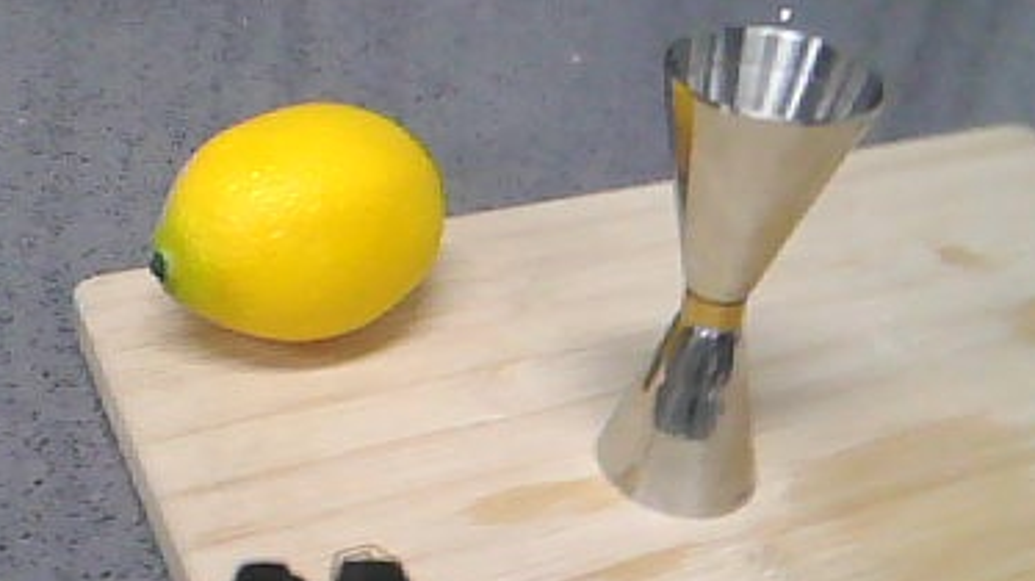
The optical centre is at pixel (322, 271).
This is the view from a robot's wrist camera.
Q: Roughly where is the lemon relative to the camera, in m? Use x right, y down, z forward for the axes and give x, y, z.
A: (-0.006, -0.011, 0.355)
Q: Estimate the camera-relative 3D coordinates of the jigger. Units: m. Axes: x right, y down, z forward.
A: (0.090, 0.034, 0.337)
